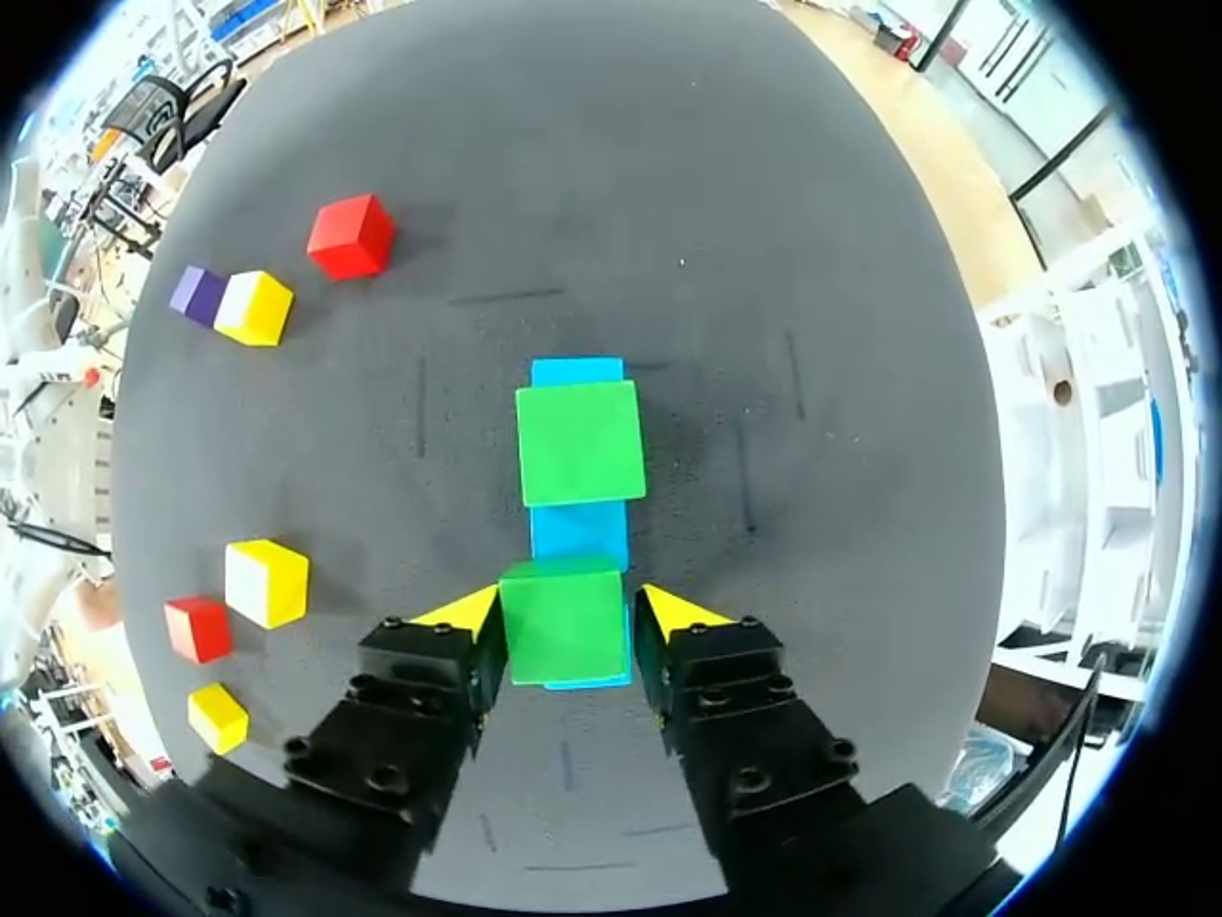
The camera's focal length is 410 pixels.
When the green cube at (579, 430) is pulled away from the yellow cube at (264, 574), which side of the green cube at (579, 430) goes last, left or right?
left
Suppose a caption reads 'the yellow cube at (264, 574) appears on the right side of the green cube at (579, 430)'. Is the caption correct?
no
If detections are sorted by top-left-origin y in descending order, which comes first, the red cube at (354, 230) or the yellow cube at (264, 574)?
the yellow cube
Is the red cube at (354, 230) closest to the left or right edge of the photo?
left
